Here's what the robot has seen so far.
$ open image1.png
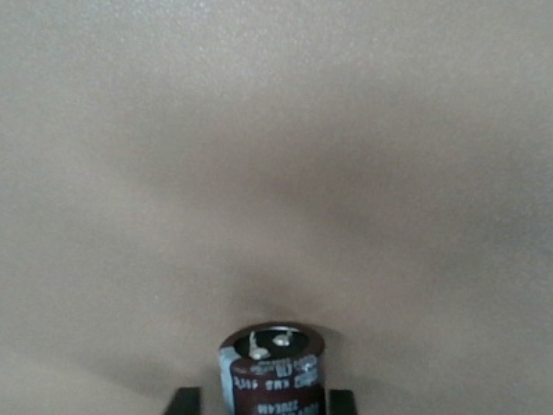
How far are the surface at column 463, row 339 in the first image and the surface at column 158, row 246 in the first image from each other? 0.10 meters
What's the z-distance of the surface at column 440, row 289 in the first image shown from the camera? 0.16 meters
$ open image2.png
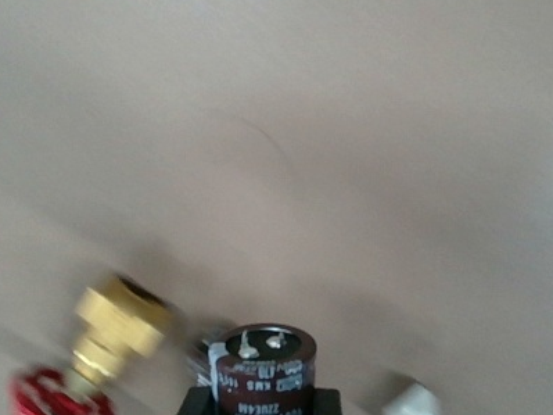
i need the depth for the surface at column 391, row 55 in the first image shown 0.15 meters
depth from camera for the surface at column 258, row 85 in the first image 0.15 meters
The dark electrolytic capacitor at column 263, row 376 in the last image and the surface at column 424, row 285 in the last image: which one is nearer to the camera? the dark electrolytic capacitor at column 263, row 376 in the last image
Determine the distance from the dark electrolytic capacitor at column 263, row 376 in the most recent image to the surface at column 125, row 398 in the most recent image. 0.17 meters
